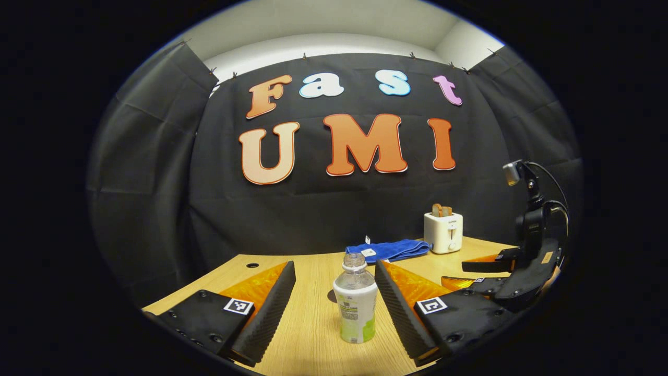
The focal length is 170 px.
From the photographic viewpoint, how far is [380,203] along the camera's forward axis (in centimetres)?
68.9

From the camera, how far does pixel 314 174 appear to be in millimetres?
681

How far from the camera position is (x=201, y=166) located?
682 millimetres

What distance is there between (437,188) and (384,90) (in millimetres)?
623

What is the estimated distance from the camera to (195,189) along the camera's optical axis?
0.678 metres

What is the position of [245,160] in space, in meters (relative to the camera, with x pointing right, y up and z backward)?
(-0.407, 0.161, -0.685)

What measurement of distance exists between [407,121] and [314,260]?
0.814 metres

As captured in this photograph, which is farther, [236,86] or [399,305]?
[236,86]

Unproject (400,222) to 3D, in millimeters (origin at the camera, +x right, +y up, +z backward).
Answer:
(301, -163, -695)

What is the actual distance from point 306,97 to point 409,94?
54.0 cm

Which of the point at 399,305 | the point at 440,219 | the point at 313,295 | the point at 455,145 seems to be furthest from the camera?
the point at 455,145

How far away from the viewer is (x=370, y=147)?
2.217 ft

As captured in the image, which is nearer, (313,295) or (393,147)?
(313,295)

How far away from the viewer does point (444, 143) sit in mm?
671

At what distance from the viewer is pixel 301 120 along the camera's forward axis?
69.4 centimetres

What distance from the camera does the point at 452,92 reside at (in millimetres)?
656

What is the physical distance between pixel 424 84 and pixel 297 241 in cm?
116.8

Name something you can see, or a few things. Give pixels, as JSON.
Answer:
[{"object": "clear water bottle", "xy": [354, 305]}]
